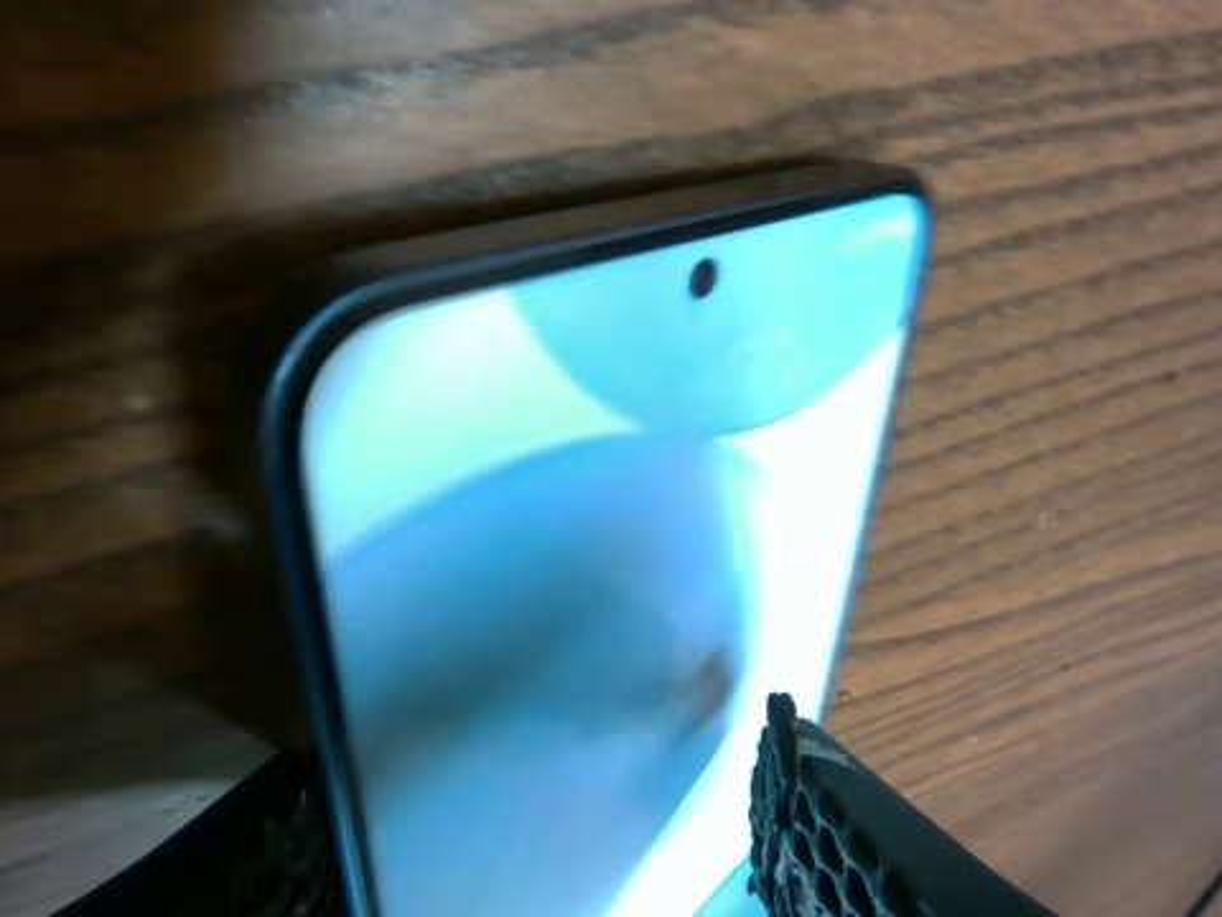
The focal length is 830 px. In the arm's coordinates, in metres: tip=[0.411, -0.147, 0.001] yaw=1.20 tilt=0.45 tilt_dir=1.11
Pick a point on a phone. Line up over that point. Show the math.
Phone: at (579, 408)
Going straight down, the gripper lands at: (564, 753)
Offset right in the image ≈ 0.002 m
Offset up in the image ≈ 0.043 m
Image right, in the arm's axes = (cos(yaw), sin(yaw)) = (cos(1.20), sin(1.20)) = (0.362, 0.932)
Image up, in the arm's axes = (-sin(yaw), cos(yaw)) = (-0.932, 0.362)
Move = offset right × image right + offset up × image up = 0.002 × (0.362, 0.932) + 0.043 × (-0.932, 0.362) = (-0.039, 0.017) m
Target = tip + move = (0.411, -0.147) + (-0.039, 0.017) = (0.372, -0.130) m
Length of the move = √((-0.039)² + 0.017²) = 0.043 m
Lined up already (within 0.02 m)? 0.043 ≥ 0.02, so no
